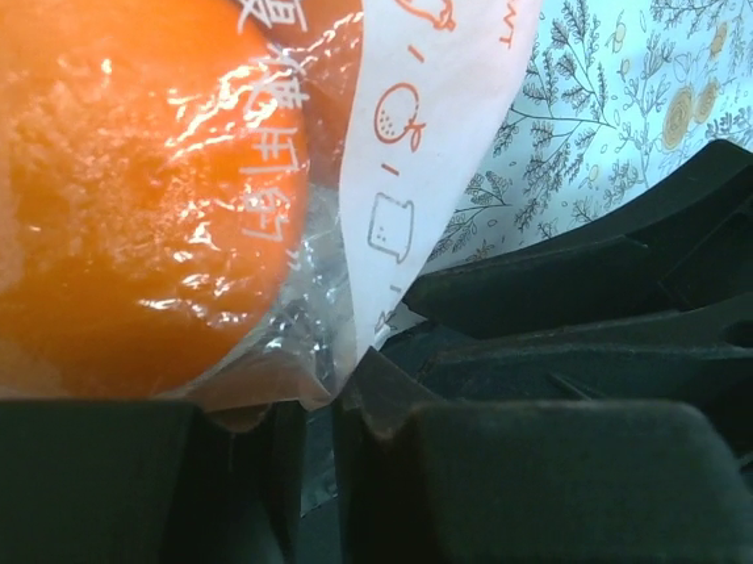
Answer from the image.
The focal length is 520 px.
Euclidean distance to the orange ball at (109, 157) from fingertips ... 89 mm
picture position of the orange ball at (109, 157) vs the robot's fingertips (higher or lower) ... higher
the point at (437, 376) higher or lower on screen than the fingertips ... lower
